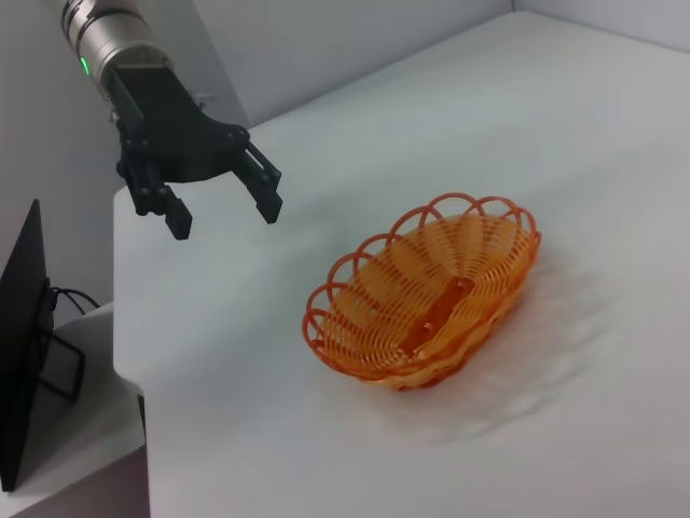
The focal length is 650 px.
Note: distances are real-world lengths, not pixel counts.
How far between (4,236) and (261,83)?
0.667 meters

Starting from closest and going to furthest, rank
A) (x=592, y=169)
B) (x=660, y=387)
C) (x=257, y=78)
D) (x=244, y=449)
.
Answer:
(x=660, y=387) < (x=244, y=449) < (x=592, y=169) < (x=257, y=78)

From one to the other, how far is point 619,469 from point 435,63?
63.6 centimetres

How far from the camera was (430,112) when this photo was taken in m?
0.716

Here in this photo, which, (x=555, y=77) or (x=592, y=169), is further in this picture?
(x=555, y=77)

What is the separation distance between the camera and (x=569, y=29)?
0.763 m

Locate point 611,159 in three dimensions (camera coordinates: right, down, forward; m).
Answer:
(0.205, -0.080, 0.519)

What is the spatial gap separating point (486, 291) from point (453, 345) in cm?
7.1

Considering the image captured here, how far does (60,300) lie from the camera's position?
3.958ft

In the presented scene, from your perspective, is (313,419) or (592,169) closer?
(313,419)

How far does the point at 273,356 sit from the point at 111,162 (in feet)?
2.916

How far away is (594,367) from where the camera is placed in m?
0.361

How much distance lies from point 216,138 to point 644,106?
1.200 ft

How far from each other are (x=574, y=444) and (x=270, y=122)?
2.137ft

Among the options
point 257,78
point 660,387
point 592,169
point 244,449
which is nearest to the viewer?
point 660,387

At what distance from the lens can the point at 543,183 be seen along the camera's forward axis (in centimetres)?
52.5

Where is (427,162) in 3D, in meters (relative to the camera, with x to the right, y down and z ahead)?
(0.072, -0.094, 0.626)

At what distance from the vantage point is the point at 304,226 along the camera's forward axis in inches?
23.96

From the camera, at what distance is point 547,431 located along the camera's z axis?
338mm

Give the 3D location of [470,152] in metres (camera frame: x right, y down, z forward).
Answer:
(0.110, -0.101, 0.610)

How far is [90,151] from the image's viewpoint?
3.957 feet

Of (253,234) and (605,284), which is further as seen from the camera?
(253,234)

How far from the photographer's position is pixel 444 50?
86.6 centimetres
